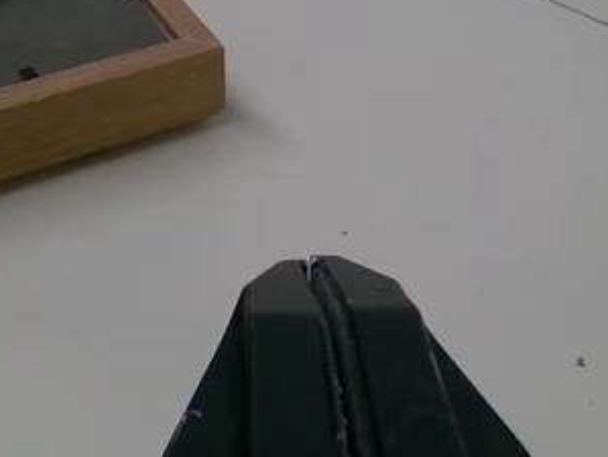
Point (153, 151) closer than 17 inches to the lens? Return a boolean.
True
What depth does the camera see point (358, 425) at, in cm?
6.6
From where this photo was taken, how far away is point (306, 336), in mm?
74
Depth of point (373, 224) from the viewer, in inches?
7.9
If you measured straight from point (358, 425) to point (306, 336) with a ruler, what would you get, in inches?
0.4
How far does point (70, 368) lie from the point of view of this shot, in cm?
16.5
